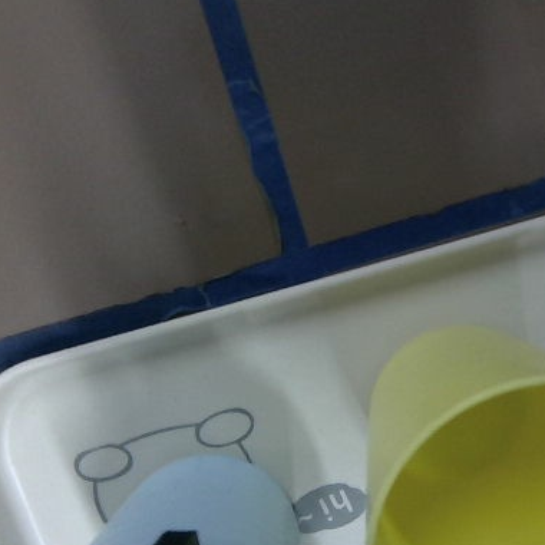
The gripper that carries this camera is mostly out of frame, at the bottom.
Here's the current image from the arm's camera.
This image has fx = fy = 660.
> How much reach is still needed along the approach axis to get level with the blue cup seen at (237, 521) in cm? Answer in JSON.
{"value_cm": 1.2}
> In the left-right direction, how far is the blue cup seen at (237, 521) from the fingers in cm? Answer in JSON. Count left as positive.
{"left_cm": 3.9}
